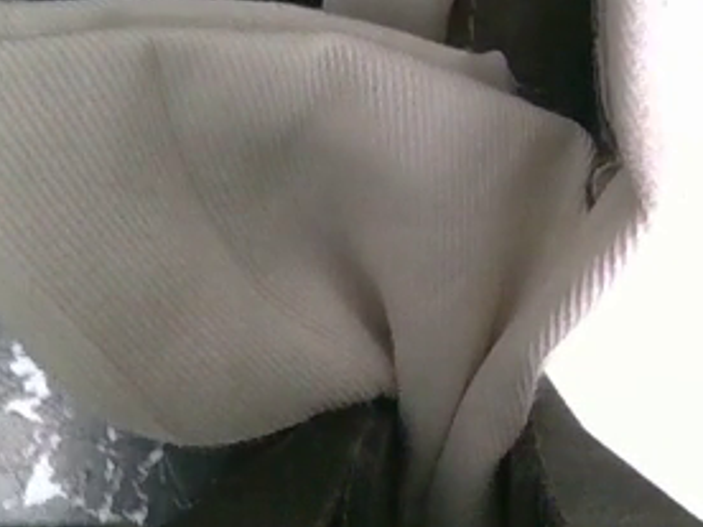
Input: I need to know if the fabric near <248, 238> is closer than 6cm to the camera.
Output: No
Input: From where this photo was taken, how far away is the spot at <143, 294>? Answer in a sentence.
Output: The distance from the camera to the spot at <143, 294> comes out to 11.7cm.
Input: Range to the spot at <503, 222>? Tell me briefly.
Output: Measured from the camera, the spot at <503, 222> is 12.1cm away.
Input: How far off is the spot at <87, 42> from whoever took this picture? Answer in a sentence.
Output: The distance from the camera to the spot at <87, 42> is 10.9cm.
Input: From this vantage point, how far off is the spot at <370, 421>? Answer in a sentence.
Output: Looking through the camera, the spot at <370, 421> is about 11.1cm away.
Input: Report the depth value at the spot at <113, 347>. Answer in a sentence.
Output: Looking through the camera, the spot at <113, 347> is about 11.8cm away.
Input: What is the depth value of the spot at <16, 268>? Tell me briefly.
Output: The scene depth at the spot at <16, 268> is 11.2cm.
